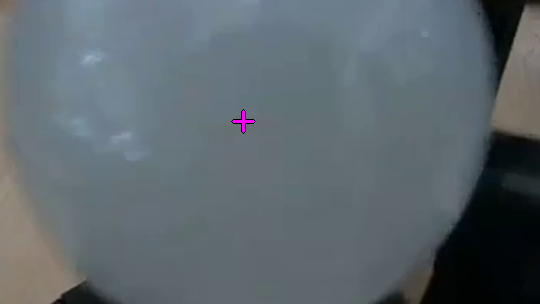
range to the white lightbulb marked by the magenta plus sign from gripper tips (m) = 0.06
